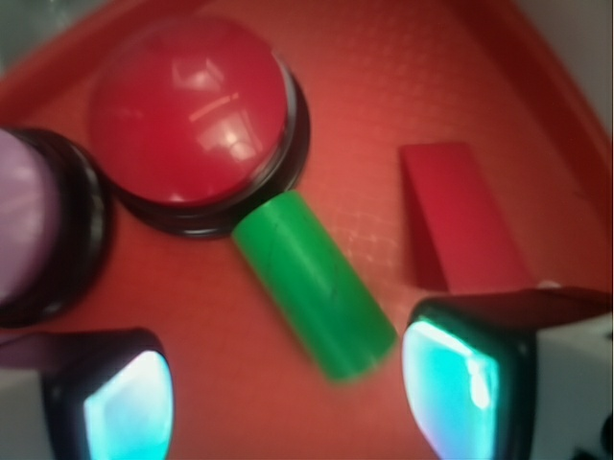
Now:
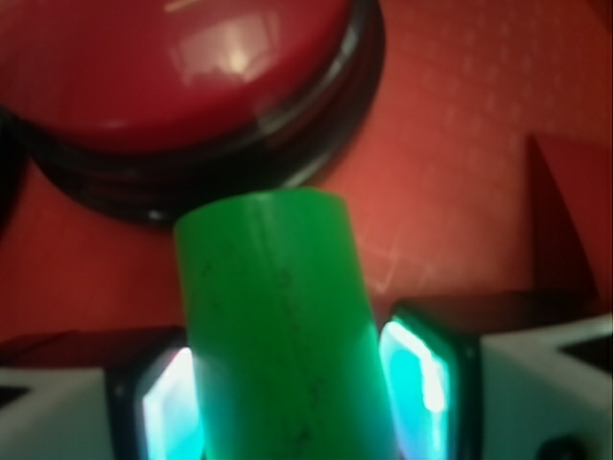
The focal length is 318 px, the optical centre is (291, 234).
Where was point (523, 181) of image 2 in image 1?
[401, 177]
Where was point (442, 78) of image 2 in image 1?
[348, 124]
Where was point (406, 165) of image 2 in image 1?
[333, 180]
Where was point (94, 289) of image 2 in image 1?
[173, 277]
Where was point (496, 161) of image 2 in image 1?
[384, 169]
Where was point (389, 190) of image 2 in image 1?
[325, 195]
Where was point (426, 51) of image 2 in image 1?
[337, 108]
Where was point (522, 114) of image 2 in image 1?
[398, 137]
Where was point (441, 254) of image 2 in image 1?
[358, 226]
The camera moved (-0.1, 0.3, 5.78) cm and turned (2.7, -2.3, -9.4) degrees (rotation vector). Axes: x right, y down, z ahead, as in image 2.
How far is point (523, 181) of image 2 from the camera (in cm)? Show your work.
Match in image 1: (401, 177)
Lens distortion: too large to triangulate
Depth by eye: about 7.0 cm
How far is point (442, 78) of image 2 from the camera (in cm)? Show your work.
Match in image 1: (348, 124)
Lens distortion: too large to triangulate
Depth by eye: about 7.4 cm
